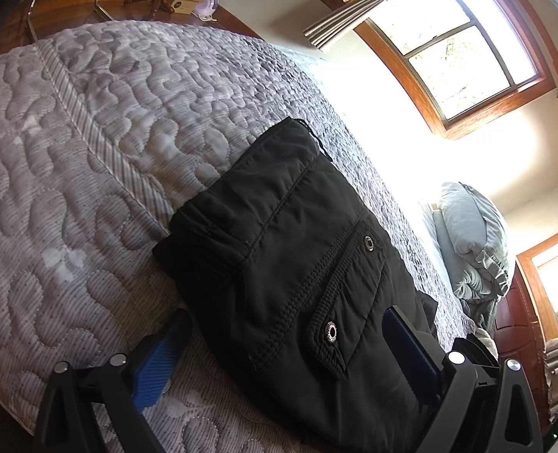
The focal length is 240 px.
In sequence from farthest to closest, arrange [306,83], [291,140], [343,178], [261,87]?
[306,83] → [261,87] → [343,178] → [291,140]

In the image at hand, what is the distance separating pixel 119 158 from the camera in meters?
0.119

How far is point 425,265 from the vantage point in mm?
642

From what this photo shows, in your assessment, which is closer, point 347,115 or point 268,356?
point 268,356

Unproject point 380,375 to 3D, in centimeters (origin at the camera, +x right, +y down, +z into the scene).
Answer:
(7.6, 11.1, 14.0)

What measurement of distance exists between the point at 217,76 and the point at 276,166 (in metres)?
0.160

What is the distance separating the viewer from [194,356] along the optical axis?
0.105 m

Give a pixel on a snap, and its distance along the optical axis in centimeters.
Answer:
(330,330), 12.2 centimeters

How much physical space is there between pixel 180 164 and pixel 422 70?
7.409 feet

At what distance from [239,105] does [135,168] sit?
0.141m

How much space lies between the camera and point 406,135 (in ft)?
5.696

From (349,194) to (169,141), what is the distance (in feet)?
0.478

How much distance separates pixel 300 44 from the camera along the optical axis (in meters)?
1.569

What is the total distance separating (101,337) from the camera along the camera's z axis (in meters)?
0.077

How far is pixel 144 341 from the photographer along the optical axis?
7.6cm

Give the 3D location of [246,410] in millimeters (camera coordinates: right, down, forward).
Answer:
(-20, 107, 108)

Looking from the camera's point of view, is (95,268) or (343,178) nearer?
(95,268)

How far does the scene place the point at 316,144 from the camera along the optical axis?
0.616 feet
